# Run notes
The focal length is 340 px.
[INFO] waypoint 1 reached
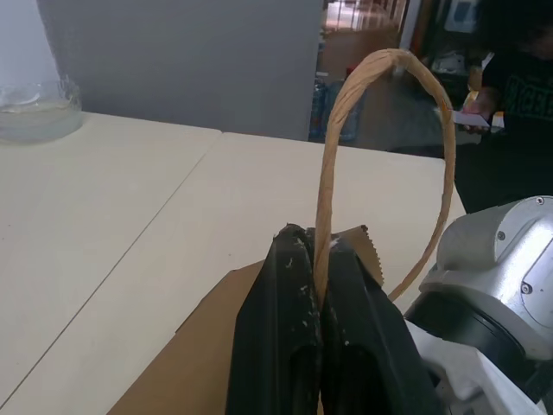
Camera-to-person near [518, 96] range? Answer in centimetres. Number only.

96.8

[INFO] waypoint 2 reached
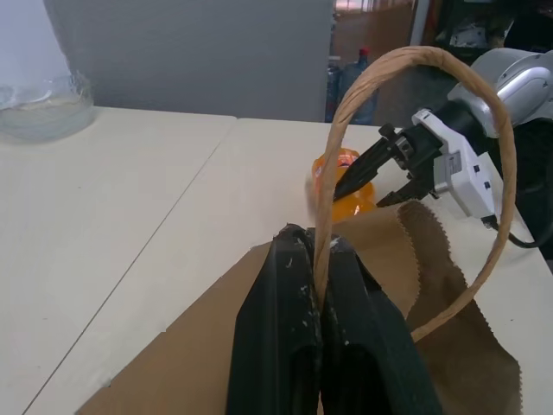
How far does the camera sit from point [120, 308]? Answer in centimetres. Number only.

30.5

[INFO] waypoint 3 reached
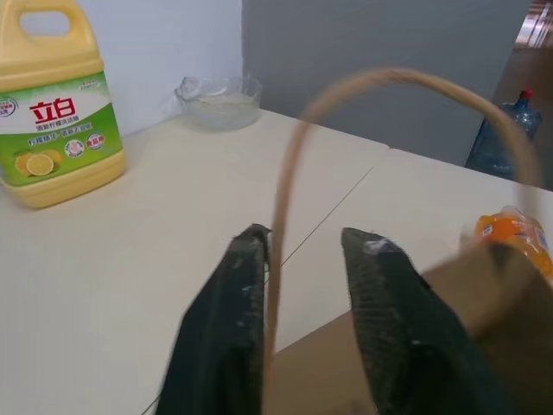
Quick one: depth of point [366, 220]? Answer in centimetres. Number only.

44.1

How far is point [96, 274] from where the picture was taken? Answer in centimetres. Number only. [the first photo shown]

35.5

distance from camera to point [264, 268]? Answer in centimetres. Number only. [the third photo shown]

7.9

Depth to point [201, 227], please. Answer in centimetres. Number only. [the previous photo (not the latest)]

38.7

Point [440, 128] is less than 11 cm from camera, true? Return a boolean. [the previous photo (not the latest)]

False

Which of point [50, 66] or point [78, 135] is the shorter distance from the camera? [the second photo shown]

point [78, 135]

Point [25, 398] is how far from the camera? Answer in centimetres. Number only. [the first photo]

25.3

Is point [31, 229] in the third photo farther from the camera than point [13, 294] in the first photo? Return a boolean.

True

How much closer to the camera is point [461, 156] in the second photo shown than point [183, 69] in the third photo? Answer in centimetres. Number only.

42.9

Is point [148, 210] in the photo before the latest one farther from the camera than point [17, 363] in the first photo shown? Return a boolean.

True

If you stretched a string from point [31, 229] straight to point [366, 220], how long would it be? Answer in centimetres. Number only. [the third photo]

41.5

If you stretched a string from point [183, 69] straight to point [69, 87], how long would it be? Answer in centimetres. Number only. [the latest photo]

31.5

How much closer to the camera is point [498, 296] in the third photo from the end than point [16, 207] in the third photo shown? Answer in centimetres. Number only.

30.4

